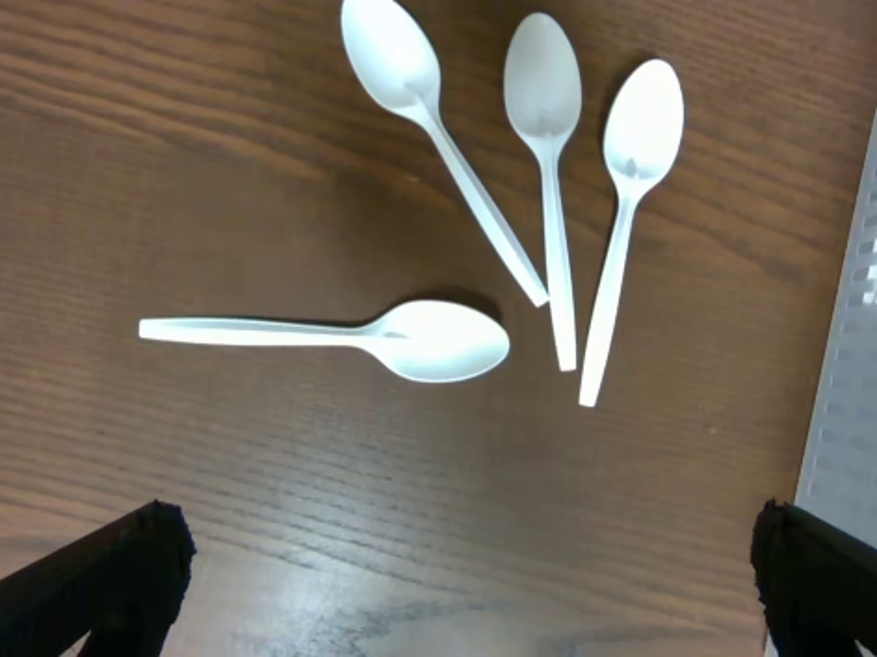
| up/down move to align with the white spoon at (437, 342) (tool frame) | Down 0.06 meters. |
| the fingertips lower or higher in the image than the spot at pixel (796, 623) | Higher. |
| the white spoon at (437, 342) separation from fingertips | 0.19 meters. |
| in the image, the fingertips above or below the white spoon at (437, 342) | Below. |
